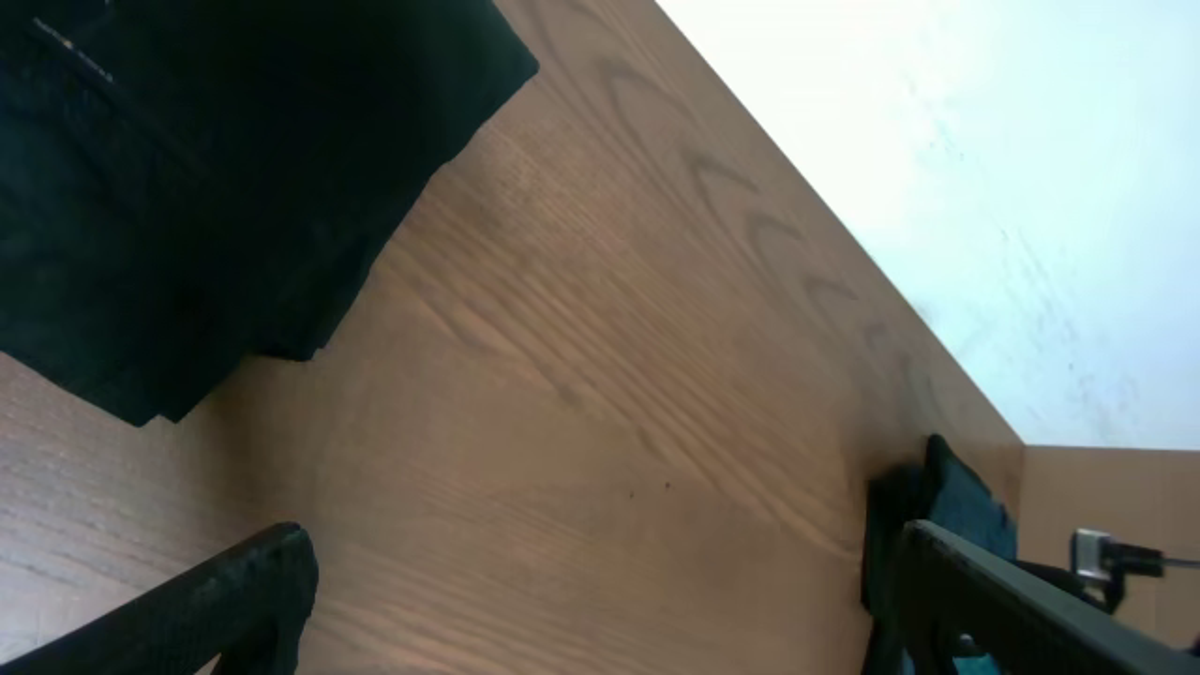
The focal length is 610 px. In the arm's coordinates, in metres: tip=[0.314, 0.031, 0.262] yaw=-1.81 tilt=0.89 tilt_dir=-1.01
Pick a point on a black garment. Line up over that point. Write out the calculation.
Black garment: at (231, 130)
Spot straight below the gripper: (240, 460)
Error right in the picture ≈ -0.029 m
Error up in the picture ≈ 0.134 m
Picture right, in the arm's axes = (cos(yaw), sin(yaw)) = (cos(-1.81), sin(-1.81)) = (-0.237, -0.972)
Picture up, in the arm's axes = (-sin(yaw), cos(yaw)) = (0.972, -0.237)
Move = error right * picture right + error up * picture up = -0.029 * (-0.237, -0.972) + 0.134 * (0.972, -0.237) = (0.137, -0.004) m
Target = tip + move = (0.314, 0.031) + (0.137, -0.004) = (0.451, 0.027) m
Length of the move = sqrt(0.137^2 + (-0.004)^2) = 0.137 m
Already lined up (within 0.02 m)? 0.137 >= 0.02, so no
